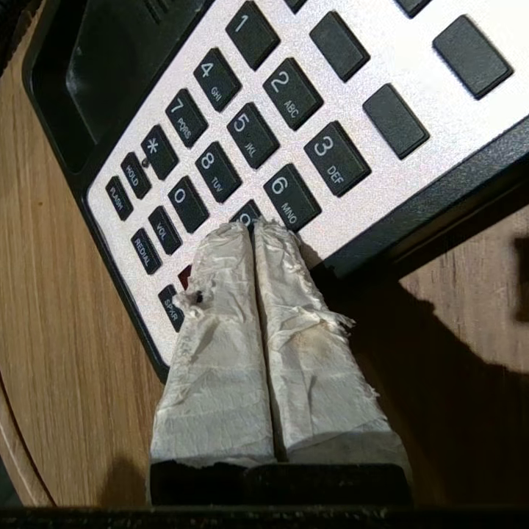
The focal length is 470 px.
### the keypad at 297,100 how wide
I need it in m. Leave out the unit.
0.01

### From the camera, how far is the keypad at 297,100? I need it in m. Leave out the unit.
0.12

